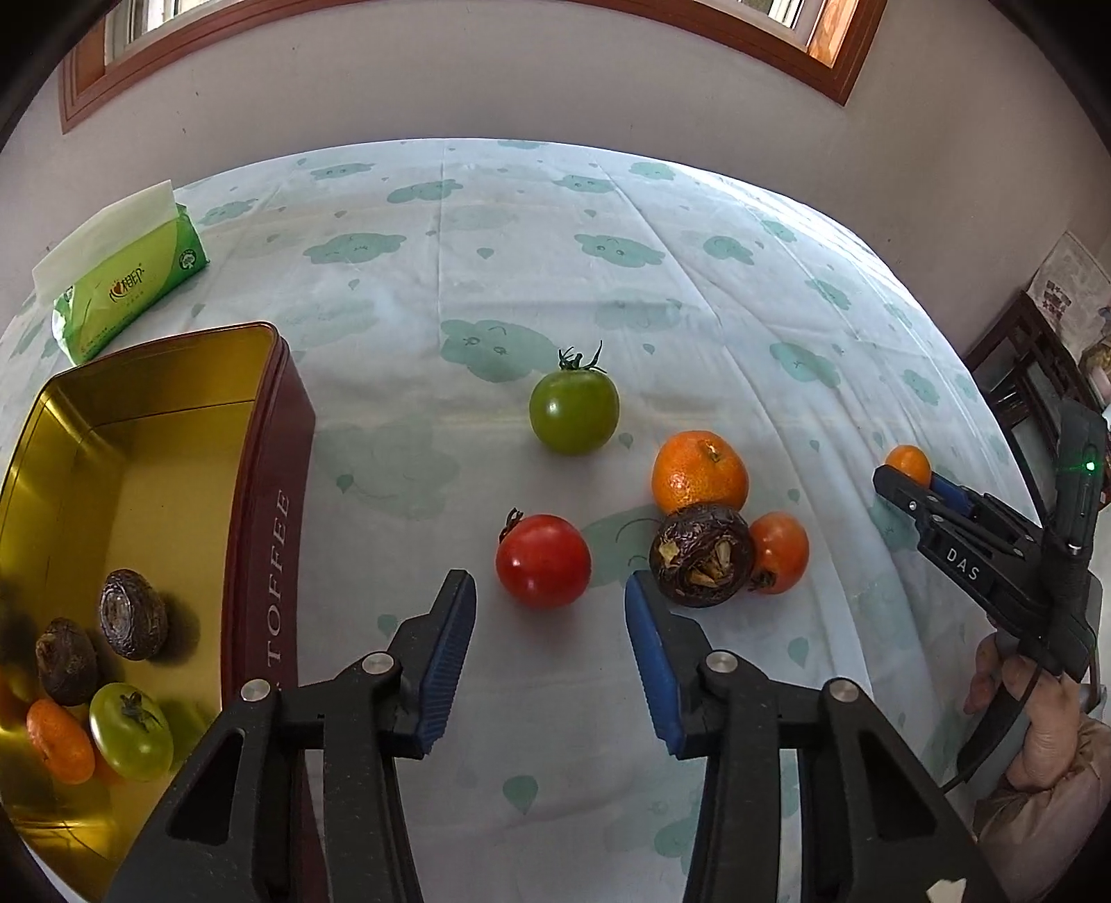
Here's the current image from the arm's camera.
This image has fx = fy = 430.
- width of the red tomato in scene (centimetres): 3.1
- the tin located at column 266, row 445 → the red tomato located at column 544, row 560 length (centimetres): 9.8
